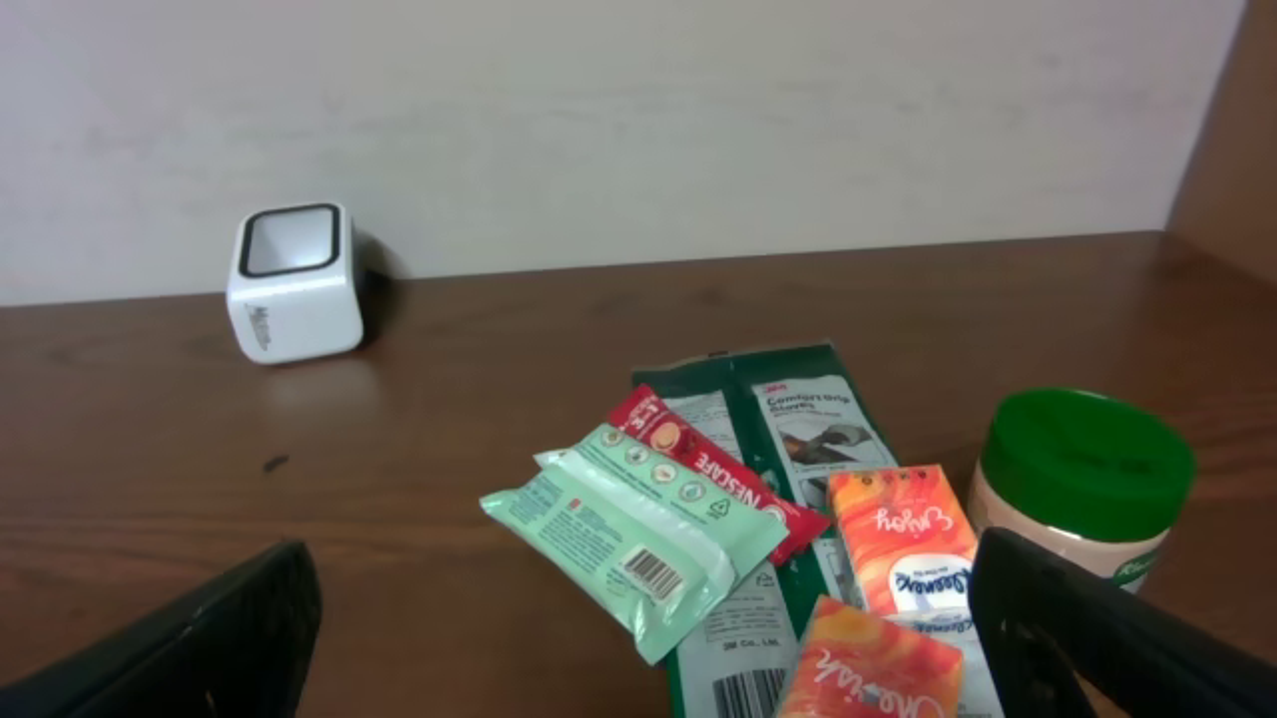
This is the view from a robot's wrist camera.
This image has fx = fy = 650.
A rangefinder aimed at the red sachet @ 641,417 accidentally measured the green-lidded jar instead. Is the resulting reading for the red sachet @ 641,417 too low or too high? too low
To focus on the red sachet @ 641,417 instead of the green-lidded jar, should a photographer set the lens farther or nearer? farther
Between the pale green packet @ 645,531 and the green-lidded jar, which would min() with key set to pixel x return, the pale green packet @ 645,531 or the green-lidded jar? the pale green packet
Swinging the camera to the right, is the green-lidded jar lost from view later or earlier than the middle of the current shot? later
